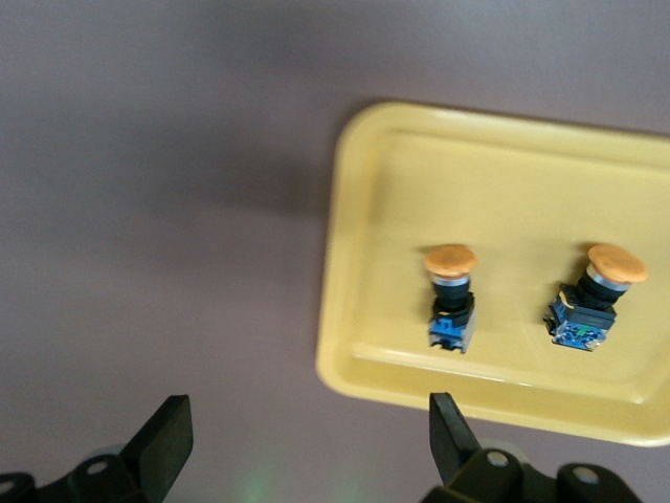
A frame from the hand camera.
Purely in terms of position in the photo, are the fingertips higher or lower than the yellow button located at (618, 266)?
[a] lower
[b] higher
a

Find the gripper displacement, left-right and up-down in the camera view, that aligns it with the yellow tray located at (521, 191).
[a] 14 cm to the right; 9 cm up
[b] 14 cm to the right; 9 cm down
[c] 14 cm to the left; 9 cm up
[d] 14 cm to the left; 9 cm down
a

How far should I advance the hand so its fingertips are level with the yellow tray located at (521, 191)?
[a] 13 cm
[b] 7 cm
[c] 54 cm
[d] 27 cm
a

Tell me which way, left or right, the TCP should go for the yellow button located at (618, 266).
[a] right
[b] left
a

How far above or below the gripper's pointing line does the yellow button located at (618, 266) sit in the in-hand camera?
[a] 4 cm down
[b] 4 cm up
b

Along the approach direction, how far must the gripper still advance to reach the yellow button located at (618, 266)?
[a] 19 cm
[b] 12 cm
b

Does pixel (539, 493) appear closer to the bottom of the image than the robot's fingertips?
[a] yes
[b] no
a

